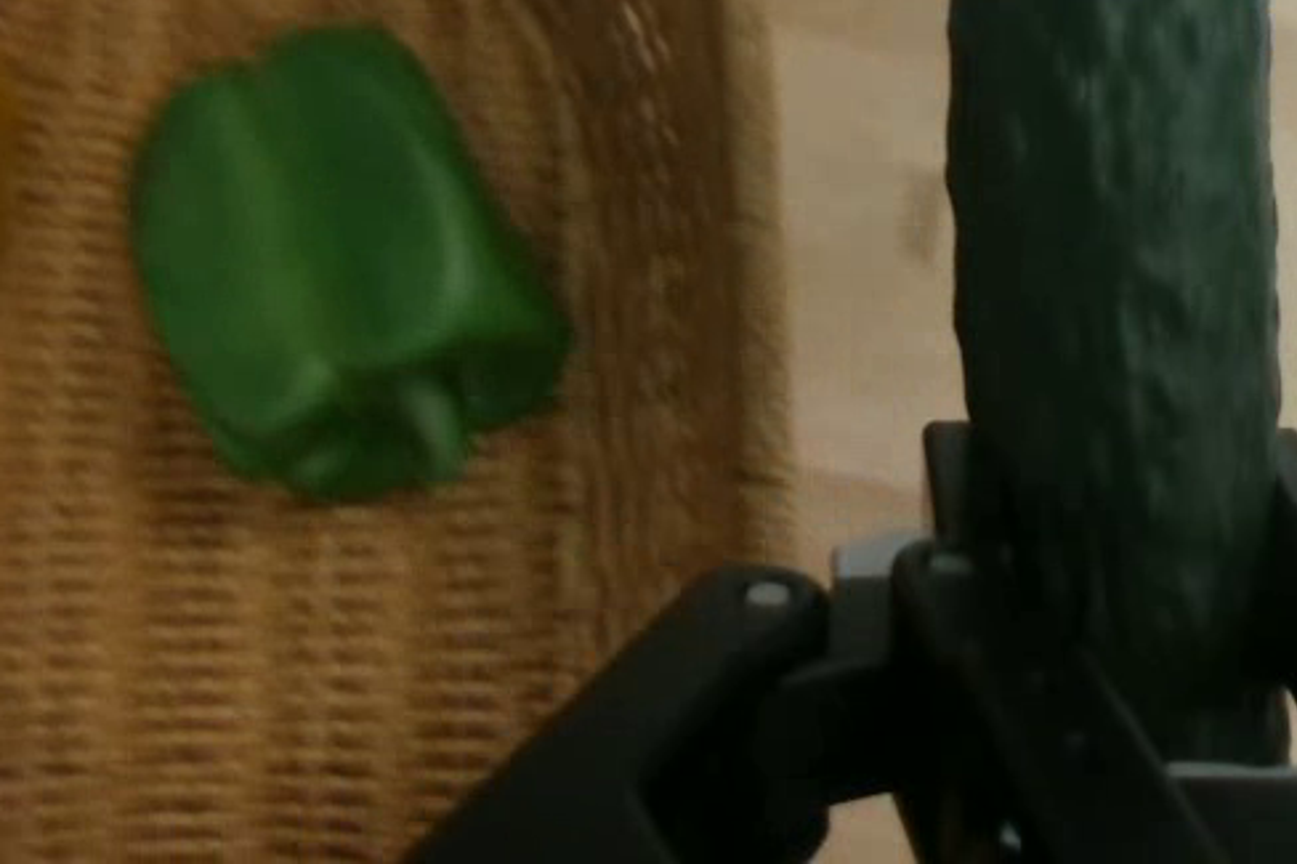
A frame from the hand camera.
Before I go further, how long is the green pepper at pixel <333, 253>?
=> ~0.09 m
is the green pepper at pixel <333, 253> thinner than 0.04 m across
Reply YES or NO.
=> NO
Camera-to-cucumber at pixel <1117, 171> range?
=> ~0.14 m
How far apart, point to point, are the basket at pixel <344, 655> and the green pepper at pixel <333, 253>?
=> ~0.09 m
